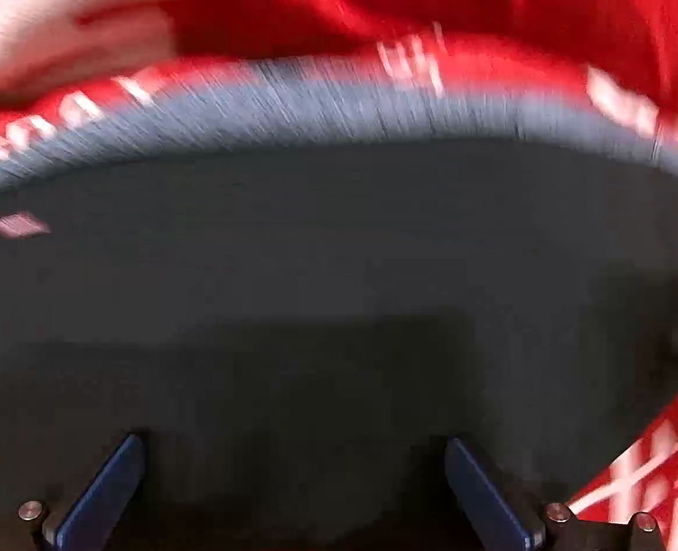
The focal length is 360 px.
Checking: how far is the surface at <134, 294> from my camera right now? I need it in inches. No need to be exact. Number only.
4

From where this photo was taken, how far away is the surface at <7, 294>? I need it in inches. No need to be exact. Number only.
4

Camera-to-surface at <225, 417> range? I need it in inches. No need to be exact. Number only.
4

